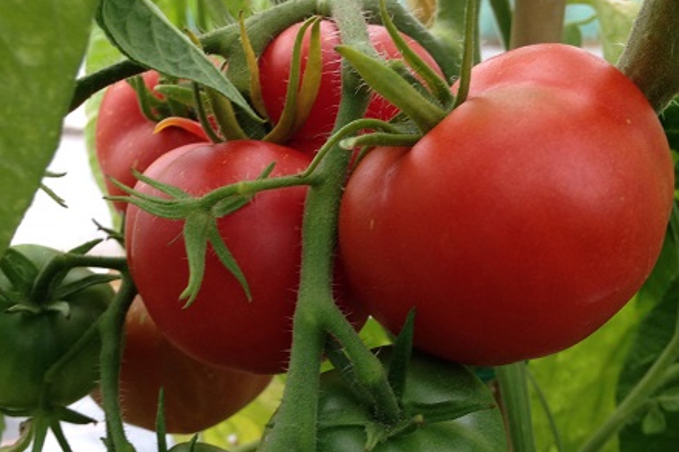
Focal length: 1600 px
Give your best guess for how wide the red tomato at (250, 249) is. Answer: About 0.054m.
Give your best guess for how wide the tomato calyx at (207, 221) is. Answer: About 0.037m.
Now find how far the thick green stem at (113, 392) is from the red tomato at (250, 249). Answer: About 0.055m.
